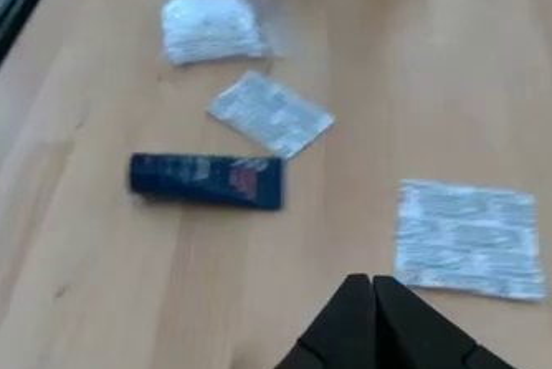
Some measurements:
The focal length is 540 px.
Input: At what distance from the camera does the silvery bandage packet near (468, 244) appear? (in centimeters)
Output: 34.8 centimeters
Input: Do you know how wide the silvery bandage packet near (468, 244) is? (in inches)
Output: 3.6 inches
